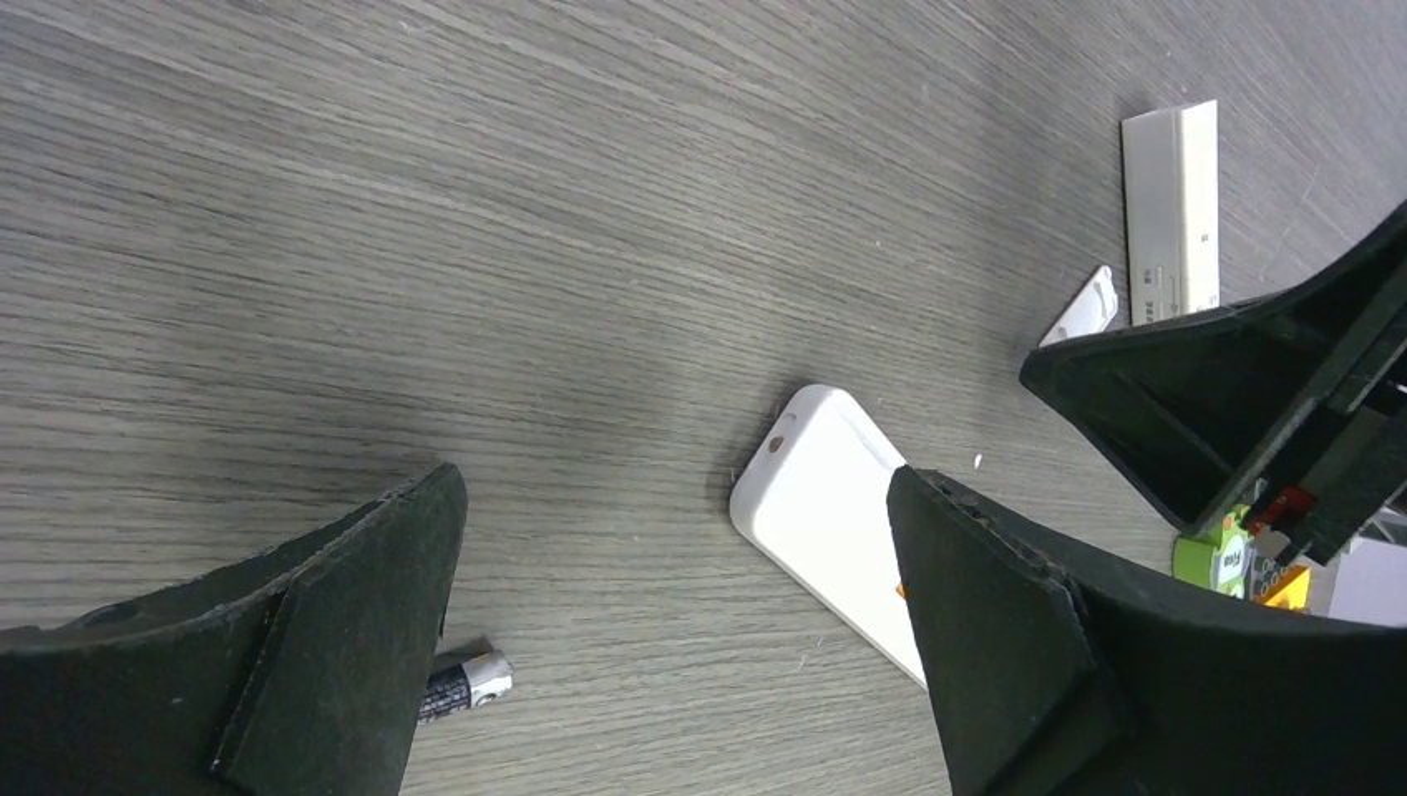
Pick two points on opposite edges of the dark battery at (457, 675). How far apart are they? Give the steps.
Physical size ≈ 1.4 cm
Opposite edges: (448, 651), (470, 708)
Apparent size = √((470 − 448)² + (708 − 651)²) = 61 px
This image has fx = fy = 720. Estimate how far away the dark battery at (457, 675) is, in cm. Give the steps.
Distance = focal length × physical size / apparent size = 720 × 1.4 / 61 = 16.5 cm
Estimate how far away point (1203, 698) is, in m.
0.062
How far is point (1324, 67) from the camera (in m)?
0.414
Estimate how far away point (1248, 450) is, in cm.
20.0
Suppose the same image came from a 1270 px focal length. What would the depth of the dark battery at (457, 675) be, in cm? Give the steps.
Distance = focal length × physical size / apparent size = 1270 × 1.4 / 61 = 29.1 cm
